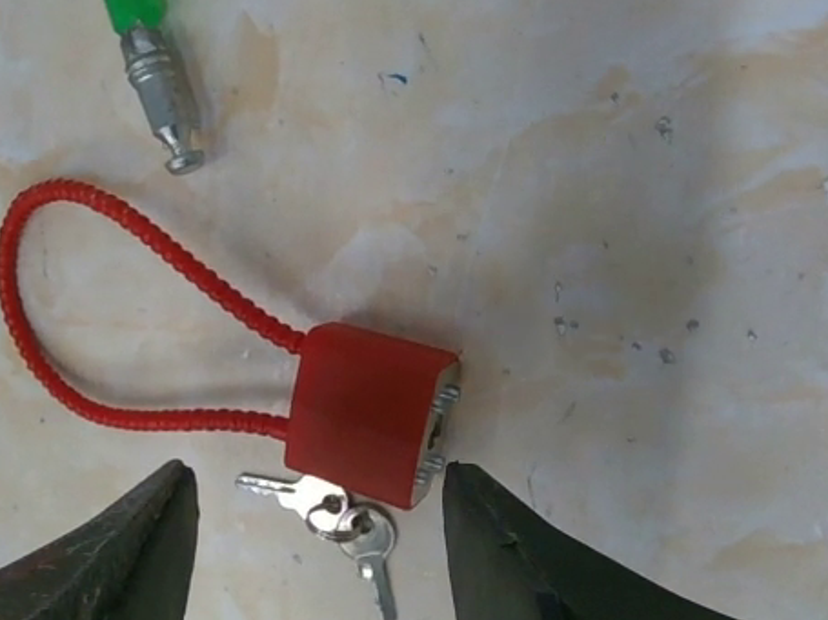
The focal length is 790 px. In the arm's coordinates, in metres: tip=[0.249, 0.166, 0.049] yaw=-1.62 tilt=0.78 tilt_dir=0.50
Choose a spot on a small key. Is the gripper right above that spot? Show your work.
Small key: at (373, 544)
Spot straight below the gripper: (368, 448)
Gap right in the picture ≈ -0.006 m
Gap up in the picture ≈ -0.031 m
Picture right, in the arm's axes = (cos(yaw), sin(yaw)) = (cos(-1.62), sin(-1.62)) = (-0.049, -0.999)
Picture up, in the arm's axes = (-sin(yaw), cos(yaw)) = (0.999, -0.049)
Move = gap right * picture right + gap up * picture up = -0.006 * (-0.049, -0.999) + (-0.031) * (0.999, -0.049) = (-0.031, 0.008) m
Goal = tip + move = (0.249, 0.166) + (-0.031, 0.008) = (0.218, 0.174) m
Length of the move = sqrt((-0.031)^2 + 0.008^2) = 0.032 m
Lined up (within 0.02 m)? 0.032 >= 0.02, so no
